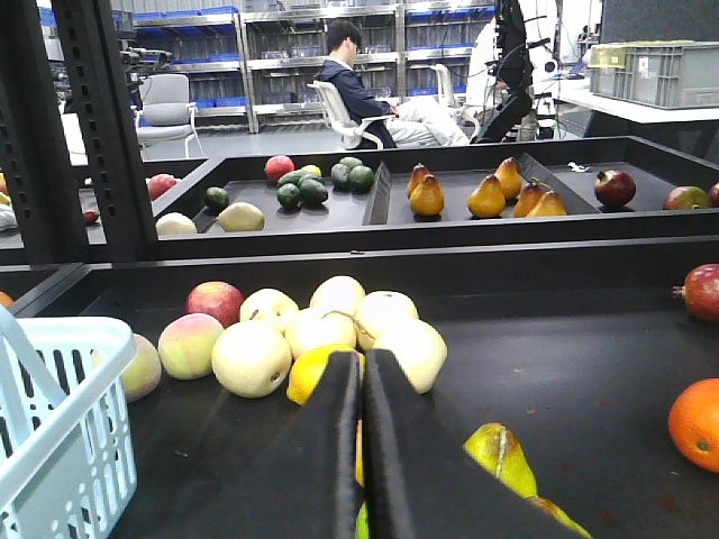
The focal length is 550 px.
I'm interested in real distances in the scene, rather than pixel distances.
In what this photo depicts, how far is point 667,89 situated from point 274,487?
2.301 m

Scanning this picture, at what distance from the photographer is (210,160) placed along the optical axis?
1.548m

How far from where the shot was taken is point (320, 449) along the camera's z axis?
7.8 centimetres

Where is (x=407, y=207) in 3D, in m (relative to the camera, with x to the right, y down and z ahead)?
(0.122, -0.103, 1.279)

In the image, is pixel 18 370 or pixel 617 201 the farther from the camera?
pixel 617 201

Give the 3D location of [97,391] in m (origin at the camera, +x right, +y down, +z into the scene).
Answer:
(-0.178, 0.097, 0.391)

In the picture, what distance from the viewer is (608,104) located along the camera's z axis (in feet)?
7.431

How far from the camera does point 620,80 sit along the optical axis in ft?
7.605

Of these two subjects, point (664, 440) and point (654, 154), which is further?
point (654, 154)

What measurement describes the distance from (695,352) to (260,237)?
62.8 cm

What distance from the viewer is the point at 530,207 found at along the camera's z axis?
1.035 m

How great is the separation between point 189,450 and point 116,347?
16.8 cm

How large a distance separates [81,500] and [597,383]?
0.501m

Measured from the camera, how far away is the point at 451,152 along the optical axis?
1.561 meters

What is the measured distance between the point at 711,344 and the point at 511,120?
1957 millimetres

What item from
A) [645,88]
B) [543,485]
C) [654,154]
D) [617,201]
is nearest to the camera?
[543,485]

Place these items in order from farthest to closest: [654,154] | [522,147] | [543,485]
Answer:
[522,147] → [654,154] → [543,485]

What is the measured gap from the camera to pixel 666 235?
2.965ft

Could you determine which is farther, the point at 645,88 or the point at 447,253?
the point at 645,88

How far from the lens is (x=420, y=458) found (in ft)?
0.251

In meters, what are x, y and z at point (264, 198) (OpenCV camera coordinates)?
(-0.226, -0.136, 1.405)

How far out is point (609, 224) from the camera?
90.1cm

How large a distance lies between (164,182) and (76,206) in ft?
1.571
